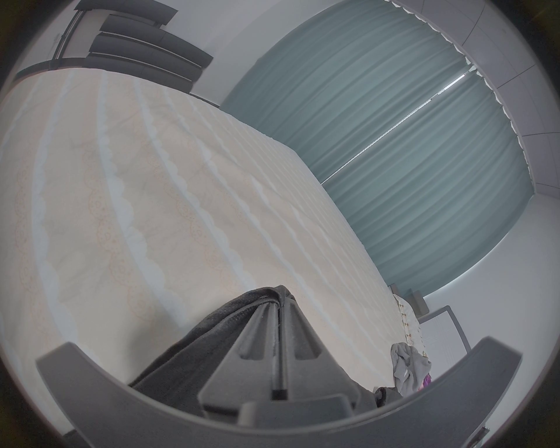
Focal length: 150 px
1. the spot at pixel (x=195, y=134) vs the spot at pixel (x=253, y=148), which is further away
The spot at pixel (x=253, y=148).
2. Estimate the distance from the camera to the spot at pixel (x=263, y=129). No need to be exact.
1468 millimetres.
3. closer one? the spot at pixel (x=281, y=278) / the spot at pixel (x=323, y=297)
The spot at pixel (x=281, y=278).
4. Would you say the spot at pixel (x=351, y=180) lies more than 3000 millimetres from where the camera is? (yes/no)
No.
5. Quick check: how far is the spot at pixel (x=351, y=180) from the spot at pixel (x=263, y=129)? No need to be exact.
1065 millimetres.
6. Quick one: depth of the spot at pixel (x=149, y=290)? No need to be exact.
83 millimetres.
